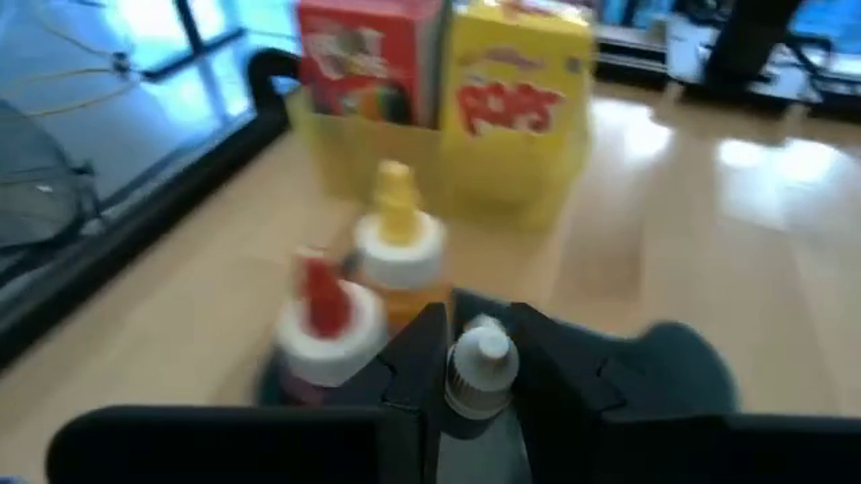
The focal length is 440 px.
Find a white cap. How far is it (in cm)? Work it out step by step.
Pixel: (482, 369)
Endpoints: (468, 417), (494, 323)
Apparent size = √((494 − 468)² + (417 − 323)²) = 98 px
Physical size ≈ 2.1 cm
Distance = focal length × physical size / apparent size = 440 × 2.1 / 98 = 9.4 cm
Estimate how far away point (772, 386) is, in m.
0.212
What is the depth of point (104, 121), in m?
2.001
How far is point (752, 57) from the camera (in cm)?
39.9
